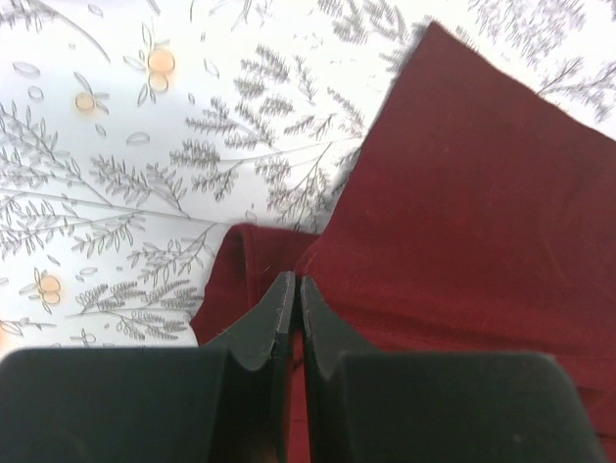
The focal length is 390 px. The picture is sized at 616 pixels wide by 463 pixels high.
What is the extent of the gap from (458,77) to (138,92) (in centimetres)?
16.5

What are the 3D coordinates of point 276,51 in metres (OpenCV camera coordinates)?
(-0.016, -0.089, 0.191)

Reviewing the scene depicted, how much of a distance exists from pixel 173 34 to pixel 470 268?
0.202 m

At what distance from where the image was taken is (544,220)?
0.230m

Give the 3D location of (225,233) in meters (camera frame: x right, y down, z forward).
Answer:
(-0.044, 0.001, 0.207)

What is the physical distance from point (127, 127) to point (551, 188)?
0.779 feet

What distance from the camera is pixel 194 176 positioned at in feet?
0.651

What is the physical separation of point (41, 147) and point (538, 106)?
0.862ft

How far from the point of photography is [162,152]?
0.194m

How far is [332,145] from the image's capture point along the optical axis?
0.672 ft

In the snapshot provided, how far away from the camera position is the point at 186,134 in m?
0.194

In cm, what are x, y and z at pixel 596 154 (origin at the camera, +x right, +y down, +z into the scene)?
(16.8, -4.5, 22.5)

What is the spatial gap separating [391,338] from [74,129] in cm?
20.0

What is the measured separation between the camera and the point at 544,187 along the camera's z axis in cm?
22.6

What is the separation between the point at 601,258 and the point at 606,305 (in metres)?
0.032

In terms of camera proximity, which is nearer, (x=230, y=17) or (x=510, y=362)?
(x=510, y=362)

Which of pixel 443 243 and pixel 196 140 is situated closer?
pixel 196 140

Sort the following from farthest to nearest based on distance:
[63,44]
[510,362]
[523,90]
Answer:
[523,90], [63,44], [510,362]

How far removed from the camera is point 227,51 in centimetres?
18.8

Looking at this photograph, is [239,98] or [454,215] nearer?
[239,98]

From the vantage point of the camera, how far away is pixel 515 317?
237 millimetres

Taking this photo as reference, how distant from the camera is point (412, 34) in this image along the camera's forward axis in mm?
198

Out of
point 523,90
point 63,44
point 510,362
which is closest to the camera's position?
point 510,362
